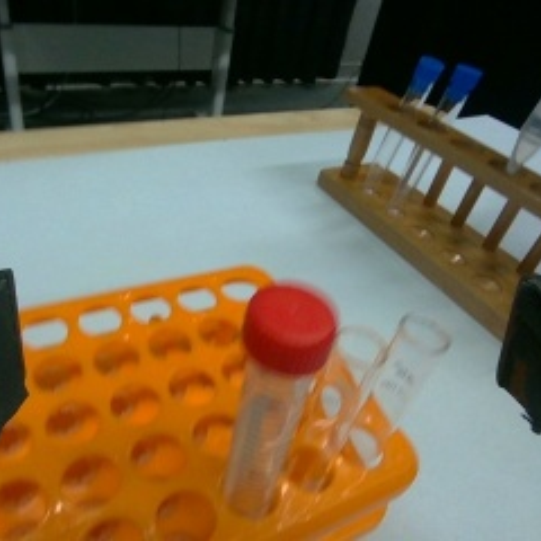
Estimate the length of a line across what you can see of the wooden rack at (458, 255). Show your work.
Actual size ≈ 9.1 cm
Opposite edges: (456, 301), (527, 170)
Size in pixels = √((527 − 456)² + (301 − 170)²) = 149 px
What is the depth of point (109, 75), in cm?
215.3
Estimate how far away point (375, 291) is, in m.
0.324
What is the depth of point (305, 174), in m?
0.442
